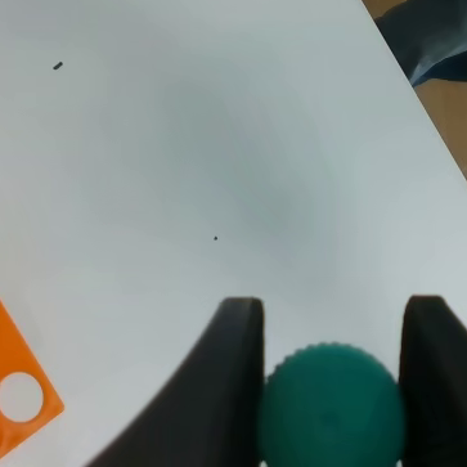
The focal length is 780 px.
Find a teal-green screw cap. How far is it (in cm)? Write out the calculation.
Pixel: (329, 413)
Endpoints: (260, 405), (403, 405)
Apparent size = 403 - 260 = 143 px
Real size: about 1.8 cm
Distance from the camera = focal length * real size / apparent size = 780 * 1.8 / 143 = 9.8 cm
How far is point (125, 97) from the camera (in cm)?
38.6
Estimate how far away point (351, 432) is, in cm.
8.9
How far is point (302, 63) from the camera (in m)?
0.51
